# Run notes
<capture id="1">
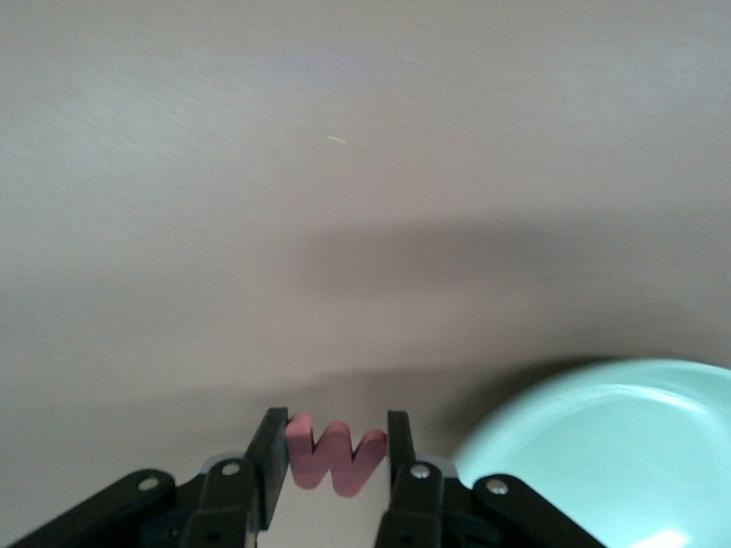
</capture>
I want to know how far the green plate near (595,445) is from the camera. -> It's roughly 214 mm from the lens.
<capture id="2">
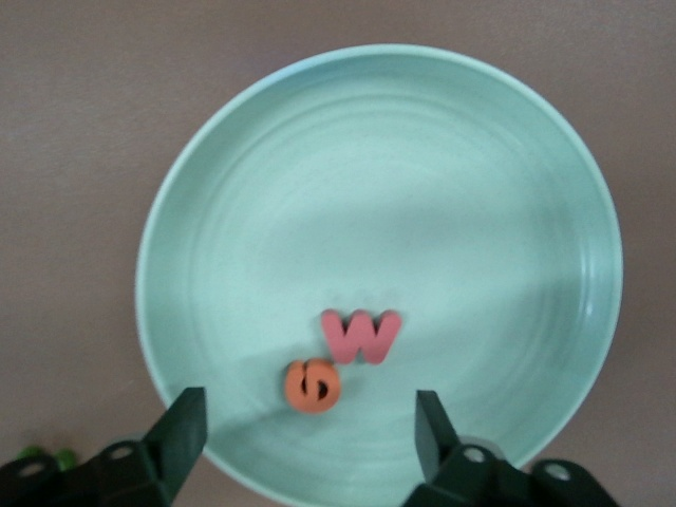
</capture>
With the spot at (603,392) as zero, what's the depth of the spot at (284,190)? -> Depth difference is -34 mm.
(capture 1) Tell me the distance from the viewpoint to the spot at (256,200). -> That's 194 mm.
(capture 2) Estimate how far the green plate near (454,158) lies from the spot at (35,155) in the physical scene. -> It's about 178 mm.
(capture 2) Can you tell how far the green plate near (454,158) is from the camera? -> It's roughly 175 mm from the lens.
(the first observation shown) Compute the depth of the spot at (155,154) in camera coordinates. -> 189 mm or so.
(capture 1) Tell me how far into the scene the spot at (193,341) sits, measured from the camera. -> Looks like 205 mm.
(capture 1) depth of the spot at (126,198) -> Its depth is about 192 mm.
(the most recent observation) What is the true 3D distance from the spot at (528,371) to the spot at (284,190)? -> It comes to 140 mm.
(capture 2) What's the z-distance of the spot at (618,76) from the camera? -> 179 mm or so.
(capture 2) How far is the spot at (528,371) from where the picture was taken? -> I'd estimate 192 mm.
